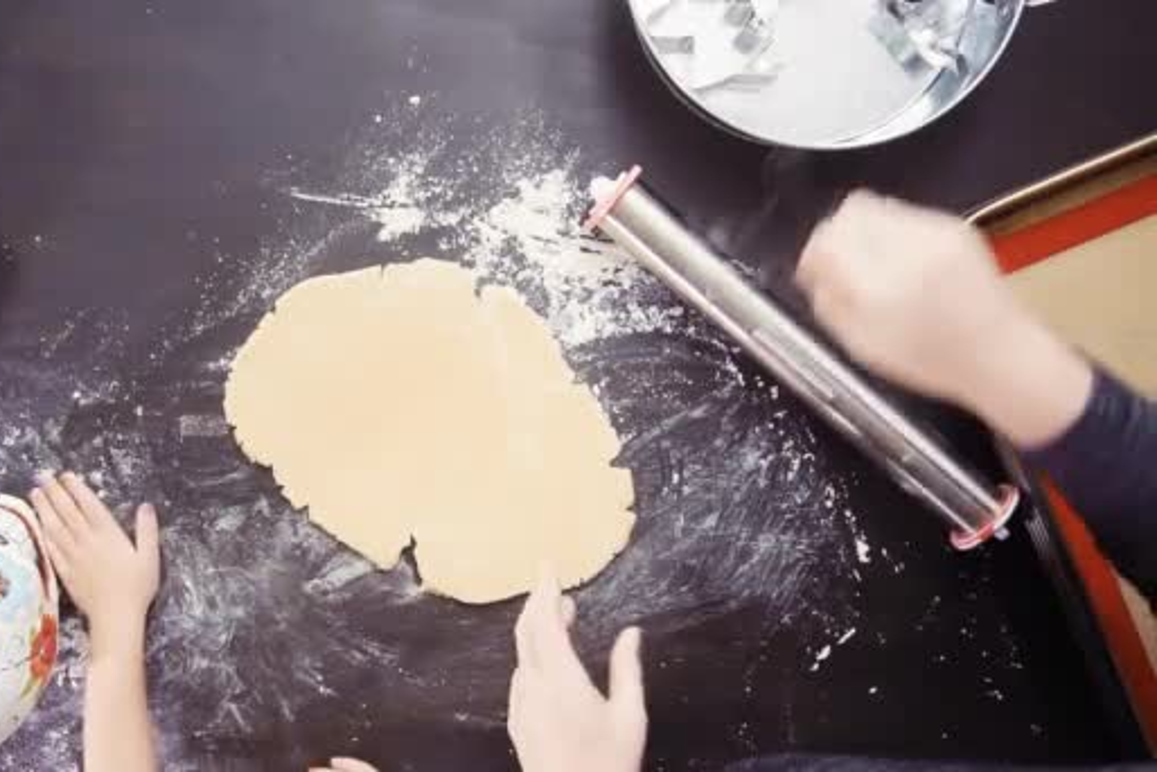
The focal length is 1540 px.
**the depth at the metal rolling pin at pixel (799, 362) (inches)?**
47.4 in.

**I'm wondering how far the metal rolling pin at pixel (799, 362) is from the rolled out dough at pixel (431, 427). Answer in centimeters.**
29.5 cm.

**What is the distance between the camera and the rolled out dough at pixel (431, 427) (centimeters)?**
124.2 cm.

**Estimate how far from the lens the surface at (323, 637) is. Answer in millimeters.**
1248 mm.

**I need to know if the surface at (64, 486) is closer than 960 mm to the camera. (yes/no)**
No.

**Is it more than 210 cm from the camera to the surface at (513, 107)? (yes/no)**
No.

